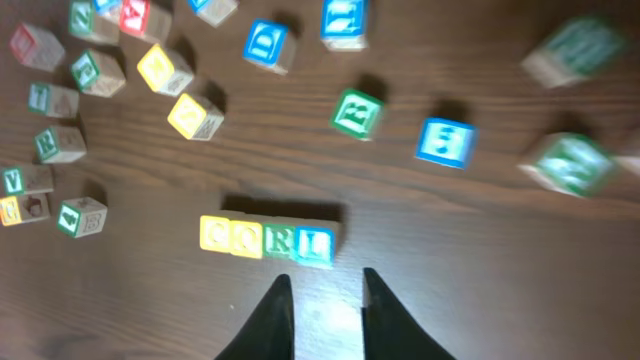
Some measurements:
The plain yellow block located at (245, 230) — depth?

about 27.5cm

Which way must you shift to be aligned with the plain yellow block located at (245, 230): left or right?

left

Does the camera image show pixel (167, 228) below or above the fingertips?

above

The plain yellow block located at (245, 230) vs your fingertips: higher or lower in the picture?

higher

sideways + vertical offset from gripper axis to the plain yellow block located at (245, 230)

6.2cm to the left, 8.3cm down

